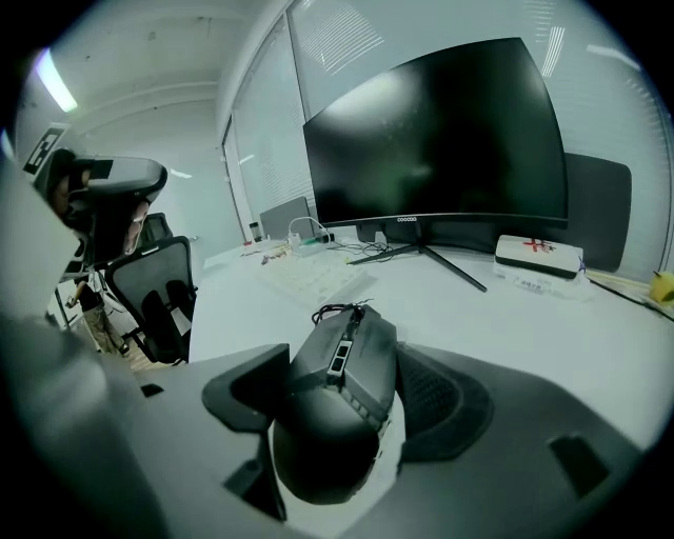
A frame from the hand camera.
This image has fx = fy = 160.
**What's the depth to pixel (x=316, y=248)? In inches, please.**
24.5 in

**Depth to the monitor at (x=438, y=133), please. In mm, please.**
212 mm

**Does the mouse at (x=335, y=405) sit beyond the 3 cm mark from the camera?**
yes

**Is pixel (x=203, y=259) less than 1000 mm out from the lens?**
no

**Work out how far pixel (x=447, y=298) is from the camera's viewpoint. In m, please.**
0.227 m

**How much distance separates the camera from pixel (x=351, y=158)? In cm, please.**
35.9 cm

